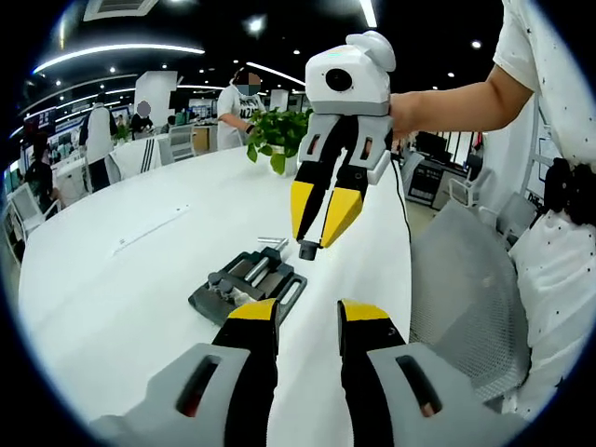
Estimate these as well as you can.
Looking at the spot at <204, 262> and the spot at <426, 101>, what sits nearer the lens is the spot at <426, 101>.
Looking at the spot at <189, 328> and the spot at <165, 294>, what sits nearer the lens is the spot at <189, 328>.
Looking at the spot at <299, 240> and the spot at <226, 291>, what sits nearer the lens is the spot at <299, 240>.
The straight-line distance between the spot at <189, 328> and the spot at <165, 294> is 8.3 cm.
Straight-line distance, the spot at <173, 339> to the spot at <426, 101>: 45.5 cm.
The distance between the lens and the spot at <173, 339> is 18.4 cm.
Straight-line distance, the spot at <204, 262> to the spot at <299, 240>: 26.6 cm.
